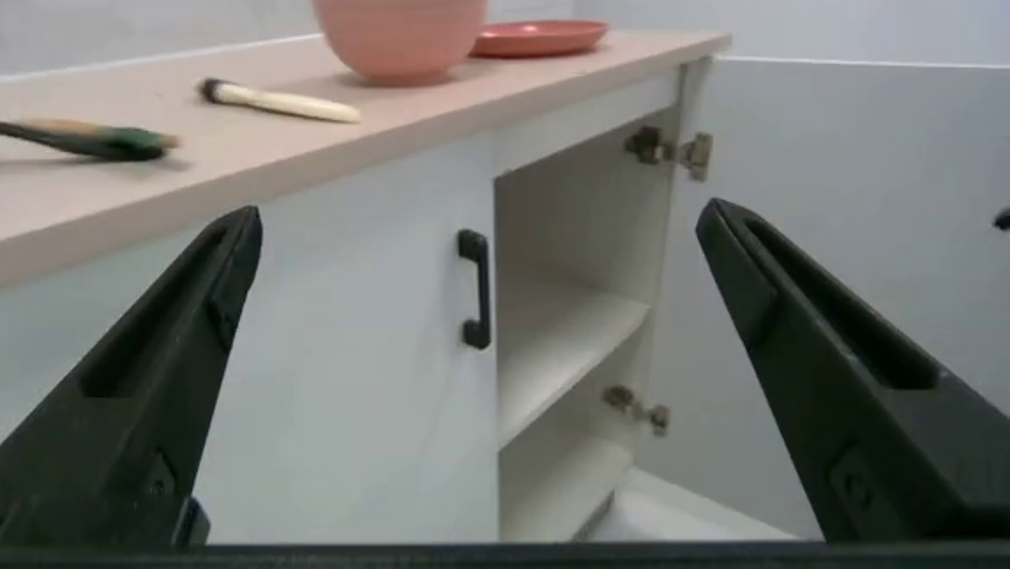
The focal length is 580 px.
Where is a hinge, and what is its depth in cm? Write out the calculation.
Pixel: (647, 145)
Edge pixels: (628, 142), (711, 158)
Size in the image = sqrt((711 - 628)^2 + (158 - 142)^2) = 85 px
Physical size: about 10.3 cm
Distance from the camera = focal length * physical size / size in the image = 580 * 10.3 / 85 = 70.3 cm
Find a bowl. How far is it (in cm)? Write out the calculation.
Pixel: (399, 30)
Edge pixels: (328, 41), (479, 30)
Size in the image = sqrt((479 - 328)^2 + (41 - 30)^2) = 151 px
Physical size: about 12.4 cm
Distance from the camera = focal length * physical size / size in the image = 580 * 12.4 / 151 = 47.6 cm
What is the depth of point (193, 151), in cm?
33.2
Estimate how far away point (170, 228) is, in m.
0.276
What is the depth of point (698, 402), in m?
0.847
